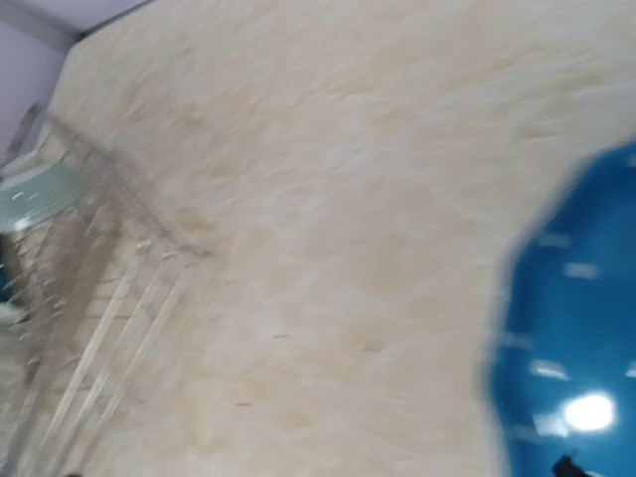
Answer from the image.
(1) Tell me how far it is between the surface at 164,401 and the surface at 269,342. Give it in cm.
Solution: 12.7 cm
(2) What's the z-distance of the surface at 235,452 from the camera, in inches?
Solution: 13.9 in
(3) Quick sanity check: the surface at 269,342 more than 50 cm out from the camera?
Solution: no
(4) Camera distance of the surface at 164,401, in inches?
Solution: 16.3 in
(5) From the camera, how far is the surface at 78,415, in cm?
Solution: 49.4 cm
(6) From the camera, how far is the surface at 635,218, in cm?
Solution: 18.6 cm
